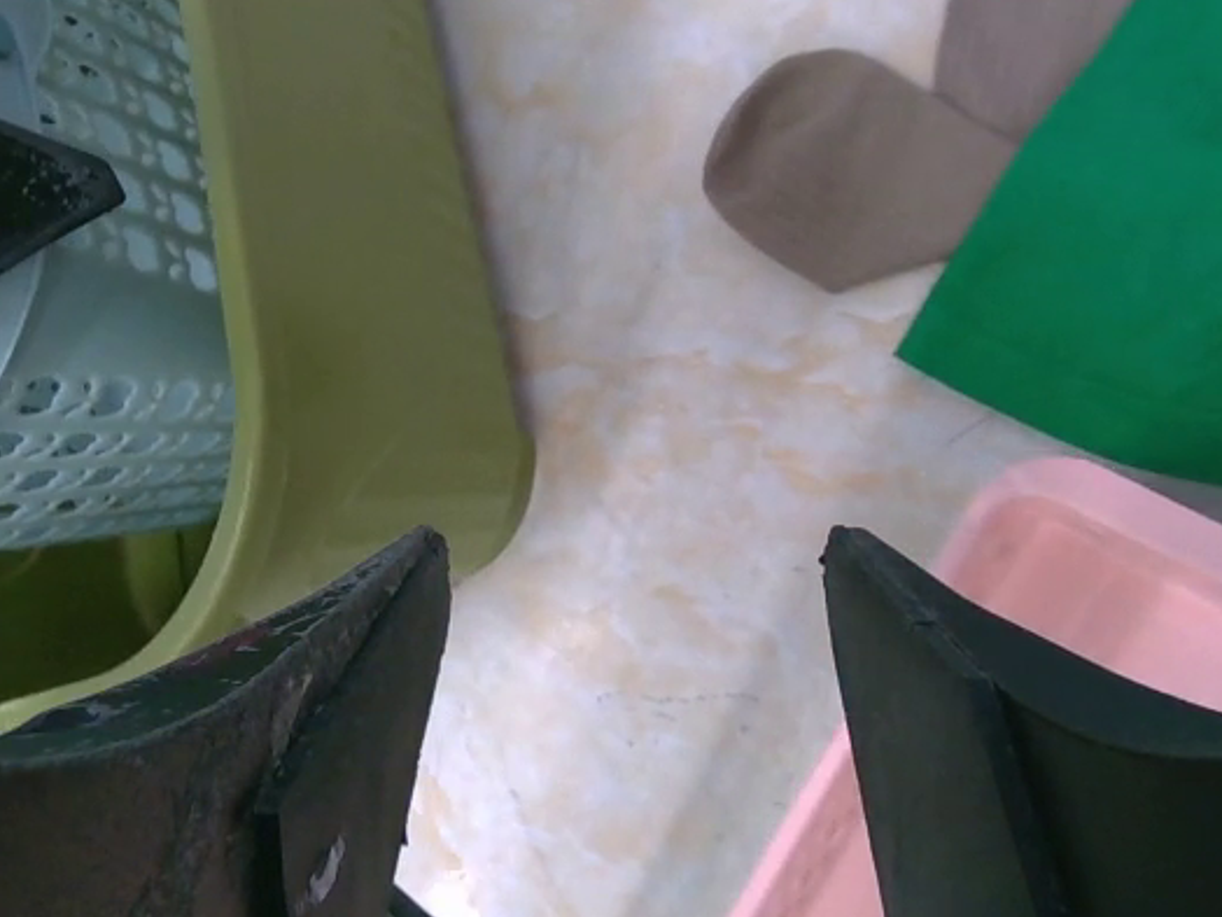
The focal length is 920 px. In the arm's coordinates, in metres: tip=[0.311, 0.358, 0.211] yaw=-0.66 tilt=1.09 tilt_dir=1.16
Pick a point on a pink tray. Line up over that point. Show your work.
Pink tray: pixel (1071, 551)
Where the gripper would land: (881, 555)
Error right in the image ≈ 0.063 m
Error up in the image ≈ 0.001 m
Image right, in the arm's axes = (cos(yaw), sin(yaw)) = (cos(-0.66), sin(-0.66)) = (0.790, -0.613)
Image up, in the arm's axes = (-sin(yaw), cos(yaw)) = (0.613, 0.790)
Move = error right × image right + error up × image up = 0.063 × (0.790, -0.613) + 0.001 × (0.613, 0.790) = (0.050, -0.038) m
New position = tip + move = (0.311, 0.358) + (0.050, -0.038) = (0.361, 0.320) m
Distance to move = √(0.050² + (-0.038)²) = 0.063 m
Lined up before the move (within 0.02 m)? 0.063 ≥ 0.02, so no
